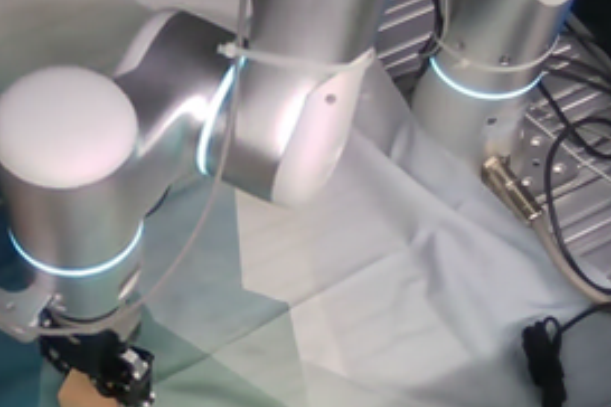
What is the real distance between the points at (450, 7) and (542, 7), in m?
0.093
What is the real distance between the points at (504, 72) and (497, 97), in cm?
3.7
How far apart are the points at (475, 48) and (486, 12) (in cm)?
4.5
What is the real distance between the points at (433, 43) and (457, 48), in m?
0.046
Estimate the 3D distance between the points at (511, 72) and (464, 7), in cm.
8.9
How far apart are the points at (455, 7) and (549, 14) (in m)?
0.090
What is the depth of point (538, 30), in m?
1.005
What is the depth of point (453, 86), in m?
1.088
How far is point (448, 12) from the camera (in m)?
1.034
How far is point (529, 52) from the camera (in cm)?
103.2
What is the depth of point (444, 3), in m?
1.042
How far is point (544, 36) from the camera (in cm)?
102.3
